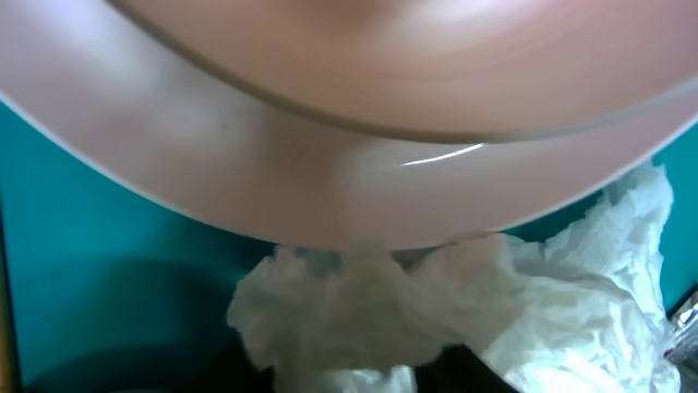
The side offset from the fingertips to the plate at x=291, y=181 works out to 1.3 centimetres to the left.
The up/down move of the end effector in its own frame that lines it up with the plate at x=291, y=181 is 3.8 centimetres up.
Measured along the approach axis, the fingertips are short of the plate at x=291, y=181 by 0.7 centimetres.
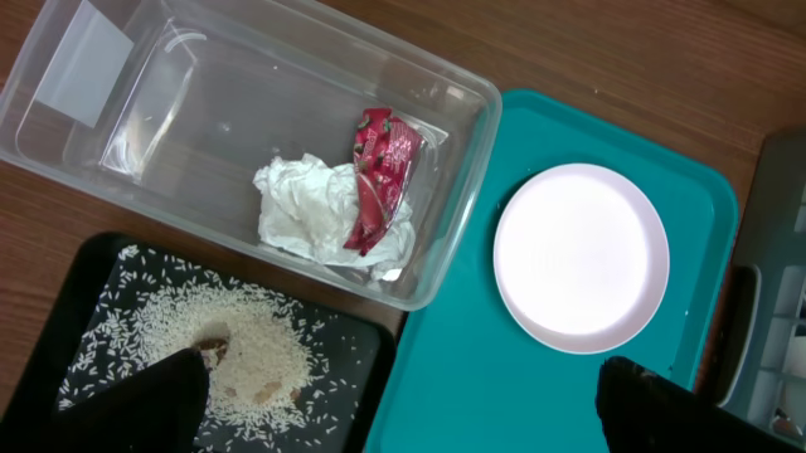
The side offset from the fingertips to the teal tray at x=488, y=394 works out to 8.2 centimetres to the right.
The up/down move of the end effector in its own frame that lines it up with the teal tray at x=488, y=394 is 24.8 centimetres down.
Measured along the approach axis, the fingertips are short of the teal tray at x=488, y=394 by 21.5 centimetres.
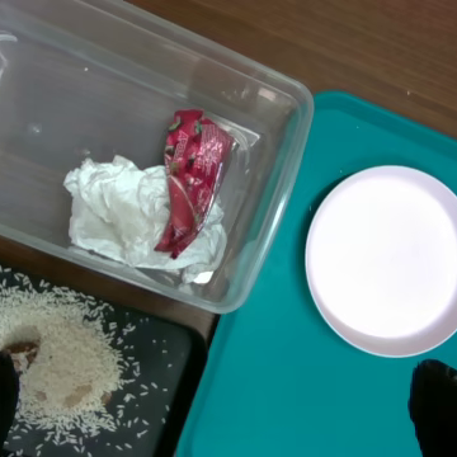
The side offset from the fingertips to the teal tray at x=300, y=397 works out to 8.2 centimetres to the right.
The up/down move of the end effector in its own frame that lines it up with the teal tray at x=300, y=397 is 24.9 centimetres down.
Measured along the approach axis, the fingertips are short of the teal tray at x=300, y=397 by 21.5 centimetres.
